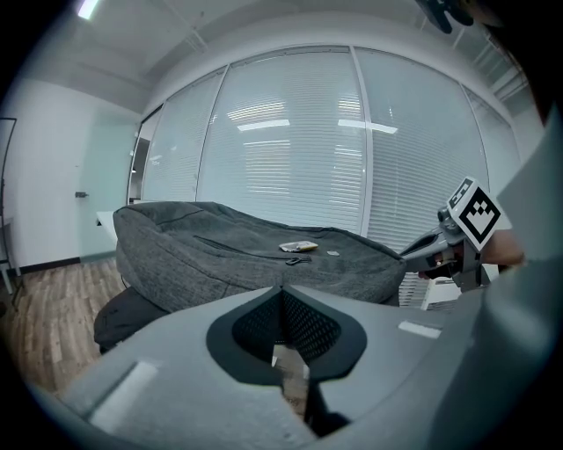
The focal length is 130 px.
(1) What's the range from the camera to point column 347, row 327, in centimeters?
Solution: 5.1 cm.
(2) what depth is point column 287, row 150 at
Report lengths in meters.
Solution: 0.704 m.
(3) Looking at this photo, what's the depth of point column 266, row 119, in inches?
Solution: 28.5 in.
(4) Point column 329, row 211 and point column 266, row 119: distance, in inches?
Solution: 27.7 in.
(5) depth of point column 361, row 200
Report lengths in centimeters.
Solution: 62.0 cm.
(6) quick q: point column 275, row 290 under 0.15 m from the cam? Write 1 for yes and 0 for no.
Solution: 1
